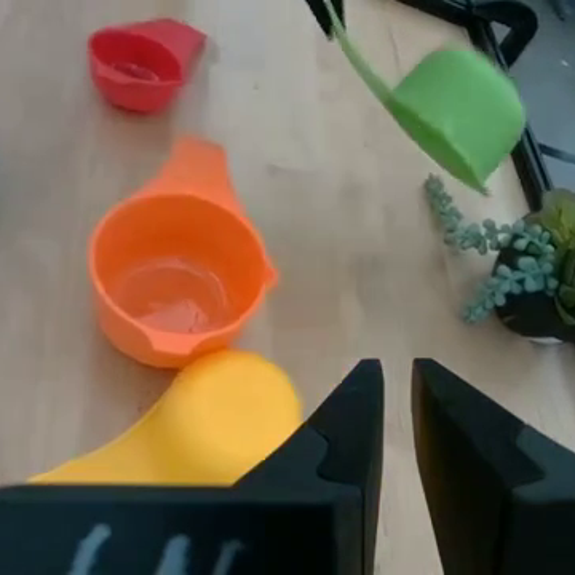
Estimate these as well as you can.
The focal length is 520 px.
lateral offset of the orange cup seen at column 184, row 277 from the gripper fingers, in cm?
Close to 10.1cm to the left.

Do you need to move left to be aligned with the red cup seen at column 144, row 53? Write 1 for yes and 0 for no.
1

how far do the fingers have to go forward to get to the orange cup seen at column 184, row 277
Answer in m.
It's 0.179m.

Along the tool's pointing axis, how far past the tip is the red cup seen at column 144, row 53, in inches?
Roughly 11.2in ahead of the tips.

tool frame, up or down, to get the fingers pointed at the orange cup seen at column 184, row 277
It's down in the gripper's frame.

